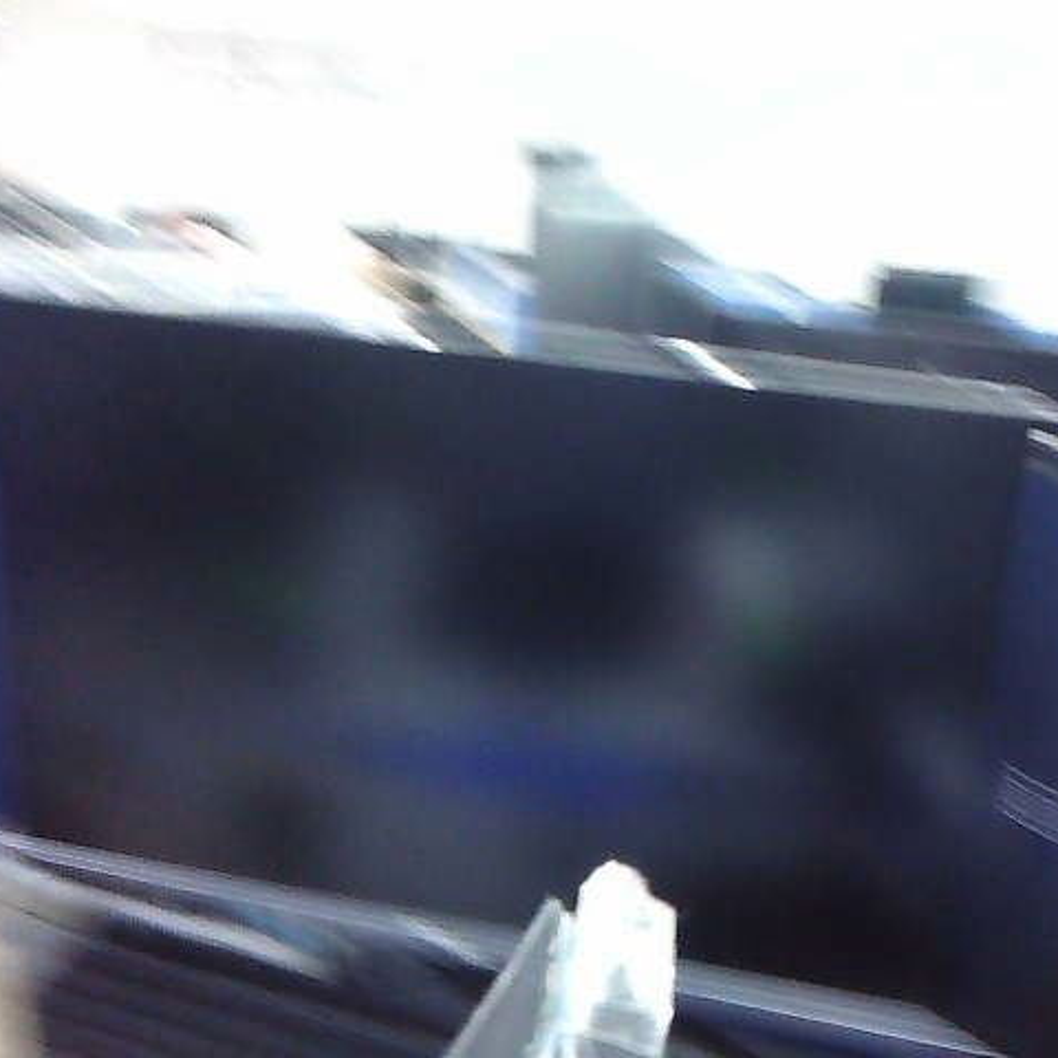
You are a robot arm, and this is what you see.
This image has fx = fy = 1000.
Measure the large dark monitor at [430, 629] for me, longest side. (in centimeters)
about 56.1 centimeters
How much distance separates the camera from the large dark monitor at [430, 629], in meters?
about 0.563 meters
